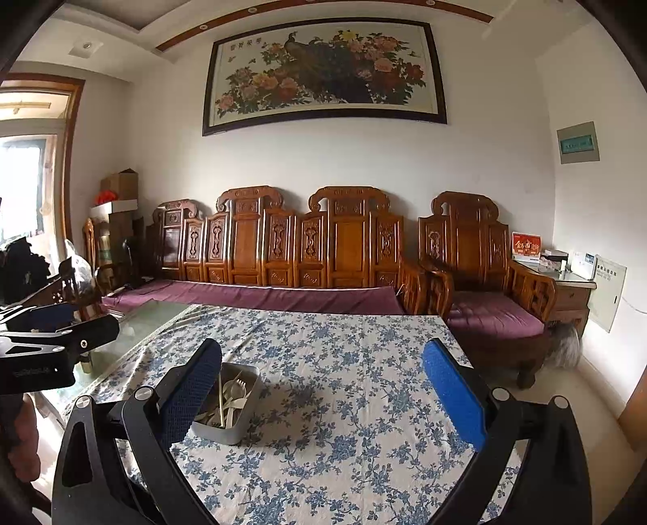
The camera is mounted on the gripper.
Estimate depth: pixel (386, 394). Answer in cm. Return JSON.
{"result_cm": 51.8}

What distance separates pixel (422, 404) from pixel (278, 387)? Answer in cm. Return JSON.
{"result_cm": 34.1}

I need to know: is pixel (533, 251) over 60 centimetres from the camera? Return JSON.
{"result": true}

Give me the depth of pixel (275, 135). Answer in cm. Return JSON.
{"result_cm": 152.8}

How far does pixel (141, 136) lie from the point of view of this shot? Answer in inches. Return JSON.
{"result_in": 64.5}

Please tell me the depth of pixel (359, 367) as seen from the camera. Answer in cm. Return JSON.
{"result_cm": 63.1}

